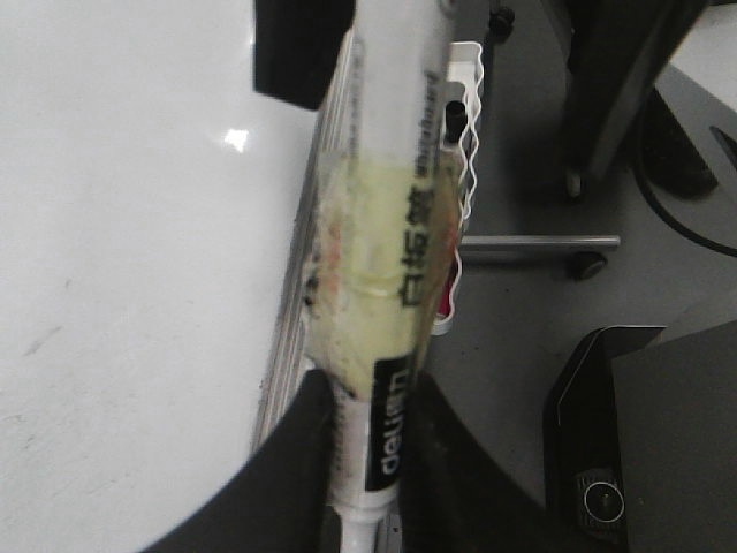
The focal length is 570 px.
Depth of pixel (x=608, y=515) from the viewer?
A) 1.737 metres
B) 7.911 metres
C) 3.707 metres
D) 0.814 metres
D
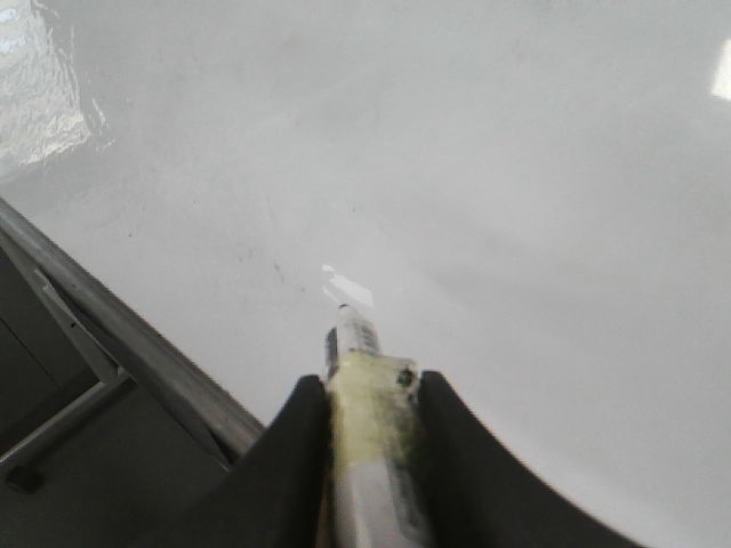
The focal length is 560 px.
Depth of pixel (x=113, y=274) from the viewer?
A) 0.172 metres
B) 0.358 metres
B
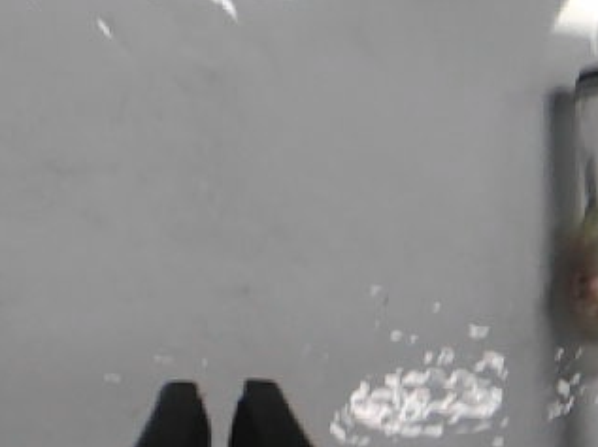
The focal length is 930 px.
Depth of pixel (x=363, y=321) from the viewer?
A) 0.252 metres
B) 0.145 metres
A
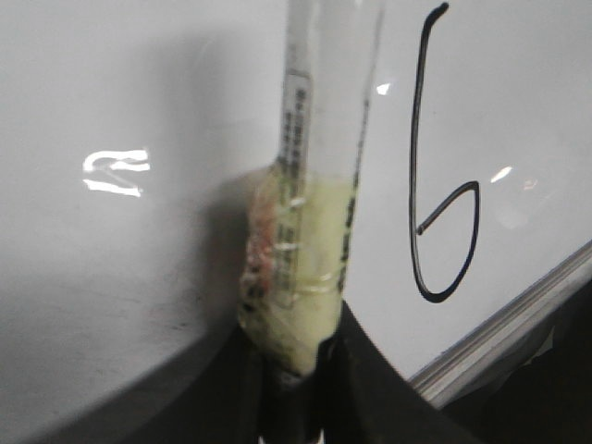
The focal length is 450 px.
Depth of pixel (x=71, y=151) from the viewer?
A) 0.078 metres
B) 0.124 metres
A
